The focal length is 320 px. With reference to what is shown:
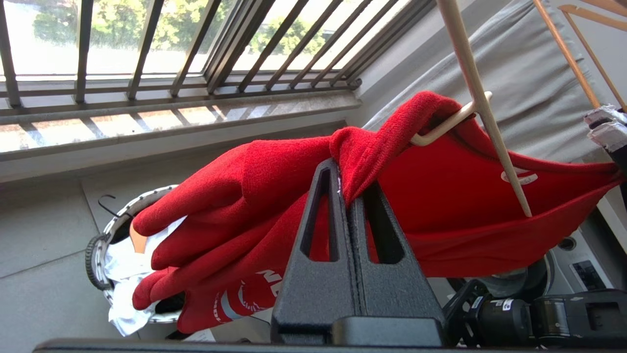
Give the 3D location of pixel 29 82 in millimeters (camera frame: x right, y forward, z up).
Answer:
(-749, 828, 258)

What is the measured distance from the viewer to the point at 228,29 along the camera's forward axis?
1.00 m

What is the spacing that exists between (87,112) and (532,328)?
1.21m

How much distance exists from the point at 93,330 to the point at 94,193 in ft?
1.49

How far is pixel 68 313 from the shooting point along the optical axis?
3.194 ft

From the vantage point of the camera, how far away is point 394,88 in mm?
1617

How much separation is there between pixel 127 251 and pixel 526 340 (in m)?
0.90

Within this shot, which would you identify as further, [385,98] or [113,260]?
[385,98]

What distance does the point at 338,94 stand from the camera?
174.0cm

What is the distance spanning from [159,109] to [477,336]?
1.11 metres

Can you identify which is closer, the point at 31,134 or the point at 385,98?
the point at 31,134

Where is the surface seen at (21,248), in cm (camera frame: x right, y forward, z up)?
(-88.9, 95.6, -20.4)

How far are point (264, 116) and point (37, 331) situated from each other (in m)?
1.03

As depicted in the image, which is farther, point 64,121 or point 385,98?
point 385,98

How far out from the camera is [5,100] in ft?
2.58

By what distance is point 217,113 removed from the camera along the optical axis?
1.23 metres

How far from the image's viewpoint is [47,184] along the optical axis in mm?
1044

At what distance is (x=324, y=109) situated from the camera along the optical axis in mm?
1621

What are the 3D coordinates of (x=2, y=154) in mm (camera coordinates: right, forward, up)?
(-797, 807, 67)

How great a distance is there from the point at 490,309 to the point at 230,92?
1082 millimetres

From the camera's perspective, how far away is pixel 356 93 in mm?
1786
